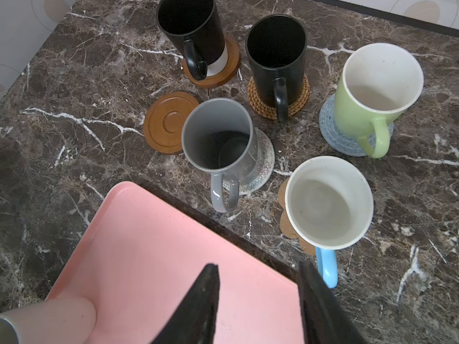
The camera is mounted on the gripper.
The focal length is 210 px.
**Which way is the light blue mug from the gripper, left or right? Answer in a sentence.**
Relative to the end effector, the light blue mug falls on the right.

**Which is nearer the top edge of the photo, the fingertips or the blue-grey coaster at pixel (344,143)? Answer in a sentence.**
The blue-grey coaster at pixel (344,143) is closer to the top edge than the fingertips.

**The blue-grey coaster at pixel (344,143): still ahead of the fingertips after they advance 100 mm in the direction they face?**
yes

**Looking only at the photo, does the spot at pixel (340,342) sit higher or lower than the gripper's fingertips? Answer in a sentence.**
In the photo, the spot at pixel (340,342) appears lower than the gripper's fingertips.

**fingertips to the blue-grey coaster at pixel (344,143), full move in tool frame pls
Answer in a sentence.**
The TCP reaches the blue-grey coaster at pixel (344,143) after a tool-frame translation of 133 mm to the right, 45 mm down and 231 mm forward.

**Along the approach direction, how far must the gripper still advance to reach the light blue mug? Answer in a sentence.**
Moving straight along its axis, the tool tip reaches the level of the light blue mug after 155 mm.

